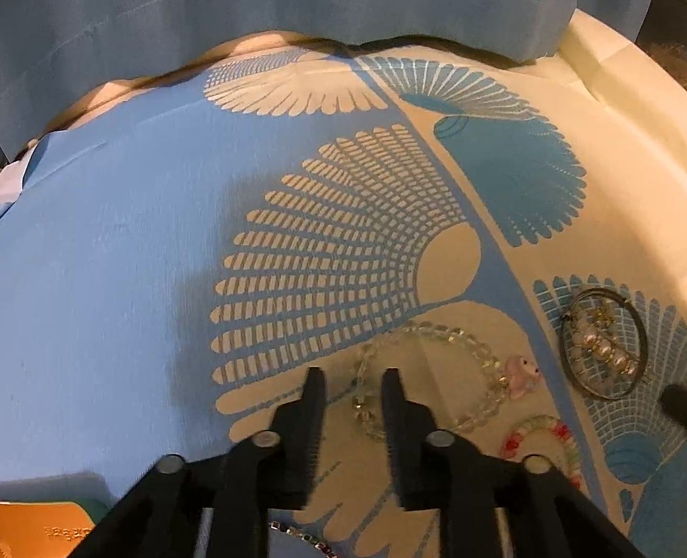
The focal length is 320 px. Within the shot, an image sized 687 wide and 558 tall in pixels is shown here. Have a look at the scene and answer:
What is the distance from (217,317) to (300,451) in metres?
0.09

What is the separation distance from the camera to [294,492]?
63 mm

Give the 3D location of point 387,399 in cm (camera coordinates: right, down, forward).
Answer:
(1.4, 3.9, 9.8)

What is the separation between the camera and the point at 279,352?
0.444 feet

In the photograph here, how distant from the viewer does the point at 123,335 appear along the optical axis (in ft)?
0.45

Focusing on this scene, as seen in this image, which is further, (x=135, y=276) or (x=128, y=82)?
(x=128, y=82)

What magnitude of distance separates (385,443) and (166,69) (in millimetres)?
386

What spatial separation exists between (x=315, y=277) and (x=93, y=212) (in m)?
0.18

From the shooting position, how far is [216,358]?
0.13 m

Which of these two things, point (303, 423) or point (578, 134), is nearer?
point (303, 423)

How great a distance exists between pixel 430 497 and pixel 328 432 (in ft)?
0.21

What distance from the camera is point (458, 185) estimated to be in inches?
7.32

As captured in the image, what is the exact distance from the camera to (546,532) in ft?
0.13

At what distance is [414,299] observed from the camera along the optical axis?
0.15m

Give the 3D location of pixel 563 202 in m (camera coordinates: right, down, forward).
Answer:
(0.155, -0.057, 0.184)

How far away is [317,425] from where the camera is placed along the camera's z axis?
0.09 meters

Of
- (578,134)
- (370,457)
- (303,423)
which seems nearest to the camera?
(303,423)

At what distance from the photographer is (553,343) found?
0.441 feet

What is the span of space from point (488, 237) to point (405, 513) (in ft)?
0.47

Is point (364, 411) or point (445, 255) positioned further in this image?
point (445, 255)

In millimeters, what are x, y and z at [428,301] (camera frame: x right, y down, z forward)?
(39, 10, 147)

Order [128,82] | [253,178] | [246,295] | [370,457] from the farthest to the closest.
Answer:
[128,82]
[253,178]
[246,295]
[370,457]

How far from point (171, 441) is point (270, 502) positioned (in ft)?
0.26
